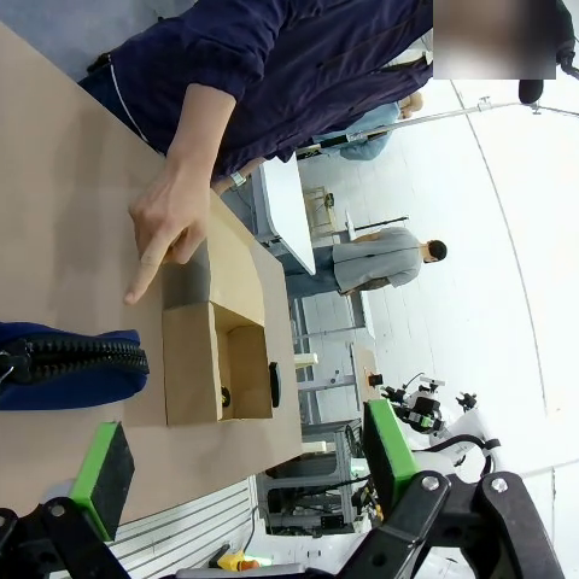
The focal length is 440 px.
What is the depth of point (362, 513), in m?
2.531
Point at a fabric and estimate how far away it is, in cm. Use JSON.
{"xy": [391, 256], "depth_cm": 319.3}
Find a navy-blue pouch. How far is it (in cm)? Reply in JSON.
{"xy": [16, 364], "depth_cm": 31.6}
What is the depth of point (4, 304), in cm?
39.9
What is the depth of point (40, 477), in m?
0.393
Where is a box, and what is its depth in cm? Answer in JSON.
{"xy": [211, 350], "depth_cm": 63.4}
